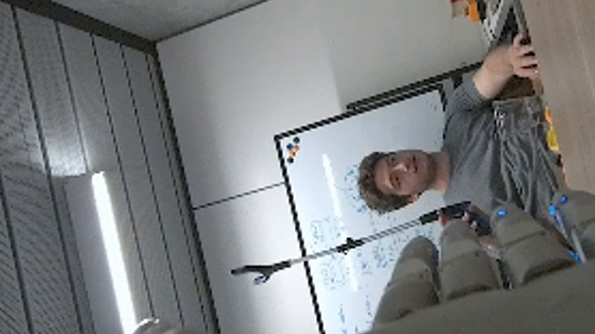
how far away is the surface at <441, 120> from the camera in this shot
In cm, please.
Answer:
Around 199.7 centimetres.
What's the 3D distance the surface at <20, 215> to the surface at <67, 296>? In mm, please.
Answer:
That's roughly 319 millimetres.
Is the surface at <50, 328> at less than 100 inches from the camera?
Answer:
Yep.
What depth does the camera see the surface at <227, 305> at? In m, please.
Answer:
It's 2.672 metres away.
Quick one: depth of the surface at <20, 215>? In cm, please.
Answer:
174.9 centimetres or so.
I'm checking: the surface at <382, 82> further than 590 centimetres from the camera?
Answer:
Nope.
